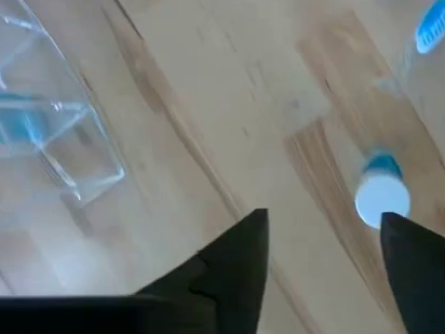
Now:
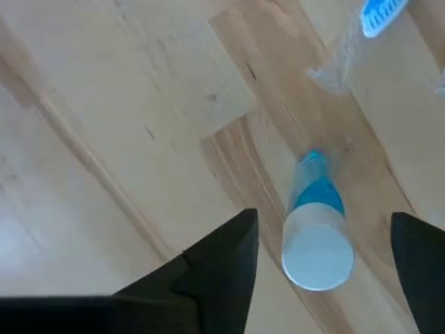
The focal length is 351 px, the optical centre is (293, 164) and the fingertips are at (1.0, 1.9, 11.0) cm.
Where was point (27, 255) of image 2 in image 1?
[145, 228]
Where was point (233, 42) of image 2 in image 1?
[313, 61]
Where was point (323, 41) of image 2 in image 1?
[385, 58]
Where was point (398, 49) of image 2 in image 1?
out of view
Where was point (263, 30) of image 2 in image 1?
[336, 52]
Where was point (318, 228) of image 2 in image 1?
[381, 179]
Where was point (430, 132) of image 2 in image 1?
out of view
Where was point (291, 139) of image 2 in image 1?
[357, 138]
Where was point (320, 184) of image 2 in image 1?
[383, 162]
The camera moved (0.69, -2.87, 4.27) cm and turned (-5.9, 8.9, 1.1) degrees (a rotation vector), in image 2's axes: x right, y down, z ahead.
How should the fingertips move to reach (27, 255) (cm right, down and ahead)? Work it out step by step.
Same point in image 1: (145, 228)
Lens distortion: small
Corrected for the turn = (145, 228) rotated by (5.9, -8.9, -1.1) degrees = (80, 198)
Disparity in y = 198 − 255 = -57 px
Pixels from centre = 198 − 164 = 34 px
Depth = (focal length × move down − pixels from centre × move ahead) ÷ disparity = (351 × (-2.87) − 34 × 4.27) ÷ (-57) = (-1007.37 − 145.18) ÷ (-57) = -1152.55 ÷ (-57) = 20.2 cm
Right of the camera ≈ -15.5 cm
Down from the camera ≈ 5.3 cm
Offset = (right, down, depth) − fingertips = (-15.5, 5.3, 20.2) − (1.0, 1.9, 11.0) = (-16.5, 3.4, 9.2) cm
Is that point where the fingertips would close? no
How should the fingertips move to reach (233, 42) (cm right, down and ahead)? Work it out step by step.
Same point in image 1: (313, 61)
Lens distortion: small
Corrected for the turn = (313, 61) rotated by (5.9, -8.9, -1.1) degrees = (256, 20)
Disparity in x = 256 − 233 = 23 px
Pixels from centre = 256 − 293 = -37 px
Depth = (focal length × move right − pixels from centre × move ahead) ÷ disparity = (351 × 0.69 − (-37) × 4.27) ÷ 23 = (242.19 − (-157.99)) ÷ 23 = 400.18 ÷ 23 = 17.4 cm
Right of the camera = (x − centre x) × depth ÷ focal length = (233 − 293) × 17.4 ÷ 351 = -3.0 cm
Down from the camera = (y − centre y) × depth ÷ focal length = (42 − 164) × 17.4 ÷ 351 = -6.0 cm
Offset = (right, down, depth) − fingertips = (-3.0, -6.0, 17.4) − (1.0, 1.9, 11.0) = (-4.0, -7.9, 6.4) cm
Is that point where the fingertips would close? no
